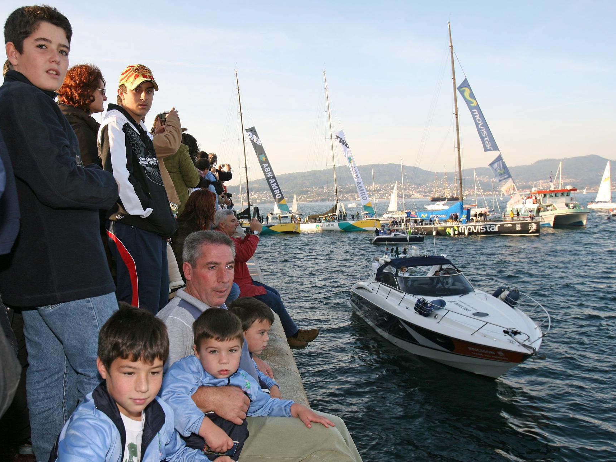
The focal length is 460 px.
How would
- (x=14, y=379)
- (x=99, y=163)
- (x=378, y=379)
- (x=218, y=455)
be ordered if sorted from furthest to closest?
(x=378, y=379) → (x=99, y=163) → (x=218, y=455) → (x=14, y=379)

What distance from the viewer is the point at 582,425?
8.57 meters

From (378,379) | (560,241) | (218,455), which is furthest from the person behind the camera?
(560,241)

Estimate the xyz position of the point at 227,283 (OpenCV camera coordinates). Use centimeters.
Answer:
(-57, 37, 321)

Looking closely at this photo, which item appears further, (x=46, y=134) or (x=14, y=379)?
(x=46, y=134)

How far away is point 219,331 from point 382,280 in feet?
35.3

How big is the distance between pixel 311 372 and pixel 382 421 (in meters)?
2.70

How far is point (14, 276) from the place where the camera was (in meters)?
2.13

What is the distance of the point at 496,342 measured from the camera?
935cm

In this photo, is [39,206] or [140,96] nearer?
[39,206]

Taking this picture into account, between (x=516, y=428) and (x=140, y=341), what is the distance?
8335mm

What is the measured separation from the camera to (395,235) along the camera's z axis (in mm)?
36250

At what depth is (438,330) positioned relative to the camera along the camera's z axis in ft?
33.5

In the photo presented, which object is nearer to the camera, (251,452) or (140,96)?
(251,452)

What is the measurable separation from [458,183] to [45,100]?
48664 millimetres

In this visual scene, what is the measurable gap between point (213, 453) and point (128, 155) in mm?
1971

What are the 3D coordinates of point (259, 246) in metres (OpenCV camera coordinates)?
(-4.37, 1.38, 40.51)

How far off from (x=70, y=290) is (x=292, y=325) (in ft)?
15.0

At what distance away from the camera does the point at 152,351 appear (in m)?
2.05

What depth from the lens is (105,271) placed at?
2.37 m

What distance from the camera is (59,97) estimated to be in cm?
336

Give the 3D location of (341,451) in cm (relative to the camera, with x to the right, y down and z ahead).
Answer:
(19, 124, 257)

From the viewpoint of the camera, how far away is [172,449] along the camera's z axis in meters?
2.34
